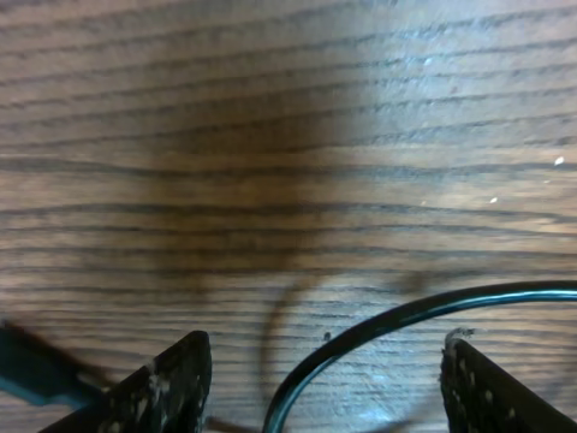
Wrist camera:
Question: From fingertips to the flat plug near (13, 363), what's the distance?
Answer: 8.5 cm

